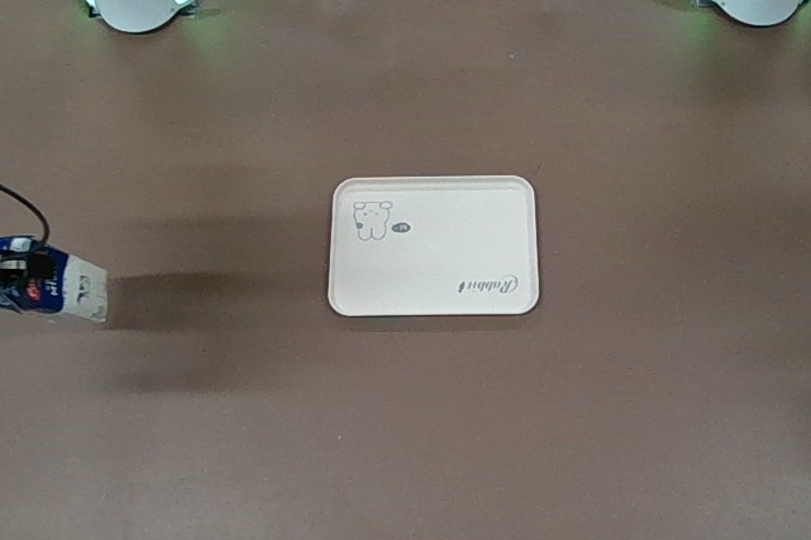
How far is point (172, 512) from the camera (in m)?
1.014
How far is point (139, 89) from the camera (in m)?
1.245
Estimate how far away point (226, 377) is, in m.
1.074
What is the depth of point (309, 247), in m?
1.142
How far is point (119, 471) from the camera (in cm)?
103.6
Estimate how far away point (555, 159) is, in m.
1.186
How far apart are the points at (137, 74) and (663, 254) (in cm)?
89.4
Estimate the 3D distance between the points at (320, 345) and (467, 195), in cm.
31.5
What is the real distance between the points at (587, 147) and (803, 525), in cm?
61.0
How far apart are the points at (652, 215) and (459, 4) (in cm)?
48.3
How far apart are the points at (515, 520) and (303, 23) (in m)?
0.863
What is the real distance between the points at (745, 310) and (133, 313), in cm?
88.8
